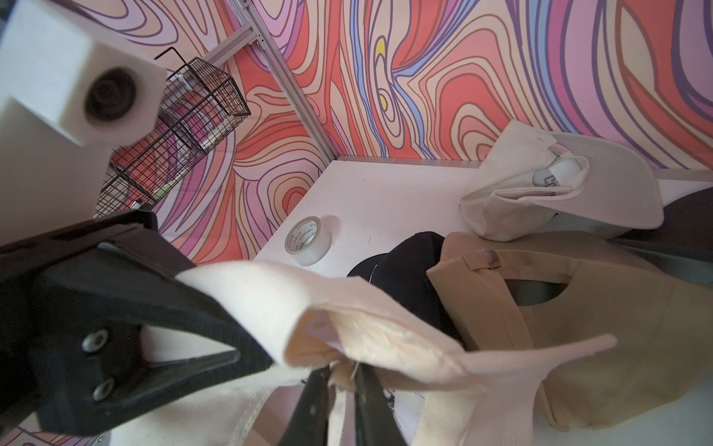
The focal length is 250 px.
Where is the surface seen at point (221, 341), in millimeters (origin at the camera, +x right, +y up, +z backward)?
(-47, -42, -95)

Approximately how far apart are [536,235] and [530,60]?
232mm

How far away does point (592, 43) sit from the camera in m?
0.31

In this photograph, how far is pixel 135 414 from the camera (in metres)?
0.10

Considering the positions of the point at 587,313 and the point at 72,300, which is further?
the point at 587,313

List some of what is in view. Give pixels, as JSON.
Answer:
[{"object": "tape roll", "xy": [308, 239]}]

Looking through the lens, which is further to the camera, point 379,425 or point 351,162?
point 351,162

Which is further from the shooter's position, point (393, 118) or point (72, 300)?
point (393, 118)

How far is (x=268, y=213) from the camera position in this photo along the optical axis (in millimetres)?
735

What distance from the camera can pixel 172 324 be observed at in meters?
0.09

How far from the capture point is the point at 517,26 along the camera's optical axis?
339 millimetres

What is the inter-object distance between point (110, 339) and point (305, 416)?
0.08m

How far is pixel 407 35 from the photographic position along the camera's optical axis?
435 millimetres

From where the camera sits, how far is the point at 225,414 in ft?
0.40

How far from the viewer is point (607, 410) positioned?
0.21 metres

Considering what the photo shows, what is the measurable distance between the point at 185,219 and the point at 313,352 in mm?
640

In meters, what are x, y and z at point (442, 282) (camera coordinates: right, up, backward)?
(0.100, -0.057, -0.254)

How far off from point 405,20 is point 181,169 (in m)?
0.51
